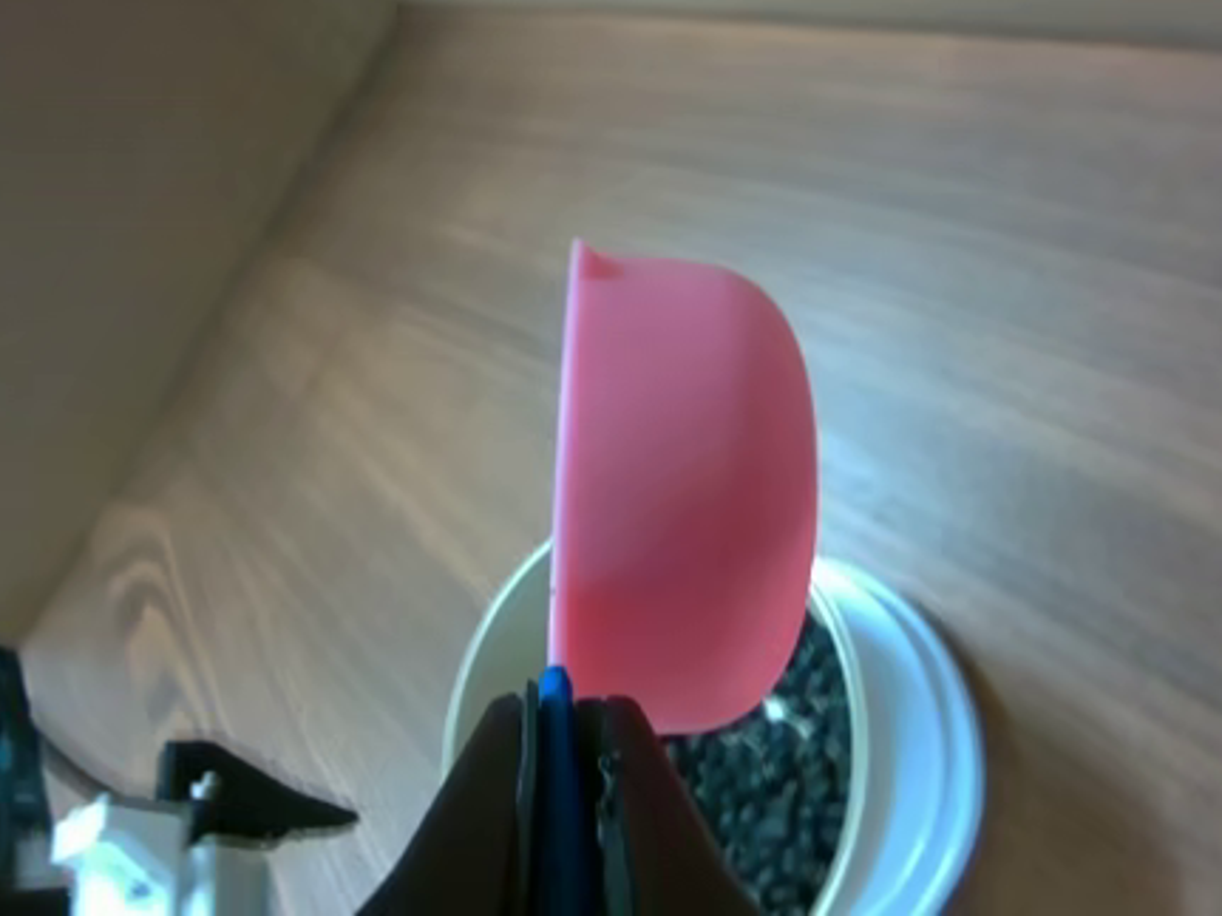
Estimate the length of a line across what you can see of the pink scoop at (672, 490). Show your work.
Real span ≈ 3.6 cm
Edge pixels: (555, 485), (816, 498)
Span in pixels = √((816 - 555)² + (498 - 485)²) = 261 px
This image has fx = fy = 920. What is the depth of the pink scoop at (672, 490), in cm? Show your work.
Distance = focal length × real span / span in pixels = 920 × 3.6 / 261 = 12.7 cm
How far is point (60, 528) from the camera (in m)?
0.926
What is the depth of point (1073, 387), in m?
0.350
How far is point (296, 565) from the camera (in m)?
0.658
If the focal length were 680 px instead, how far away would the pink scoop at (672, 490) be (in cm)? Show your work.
Distance = focal length × real span / span in pixels = 680 × 3.6 / 261 = 9.4 cm
